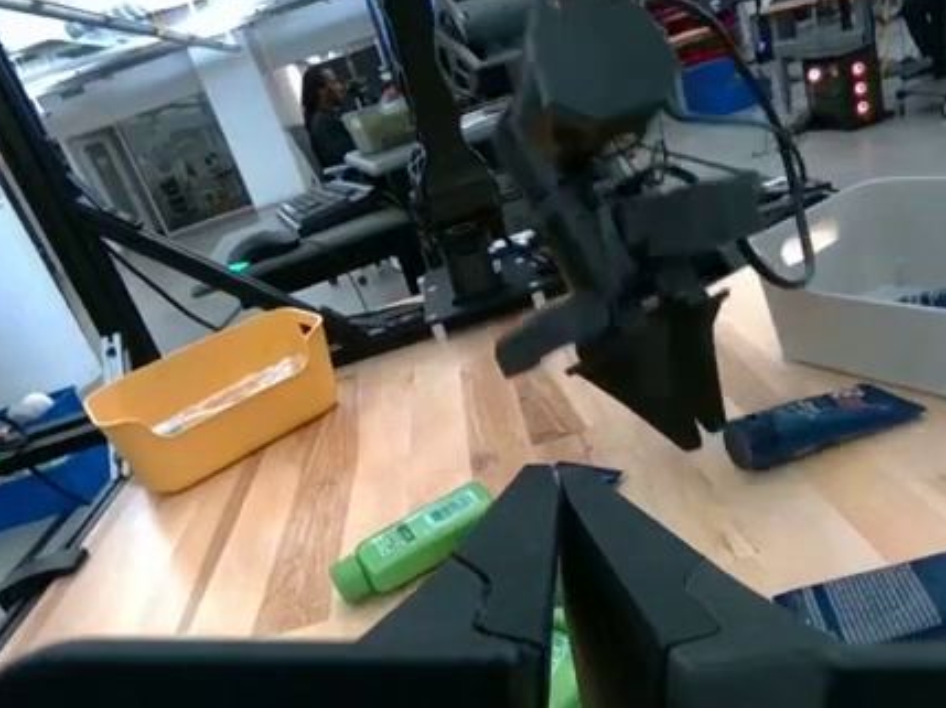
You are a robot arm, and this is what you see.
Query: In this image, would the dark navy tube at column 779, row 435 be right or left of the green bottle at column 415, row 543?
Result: right
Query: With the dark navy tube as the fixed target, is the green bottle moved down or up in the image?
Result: up
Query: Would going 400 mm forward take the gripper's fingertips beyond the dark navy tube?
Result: Yes.
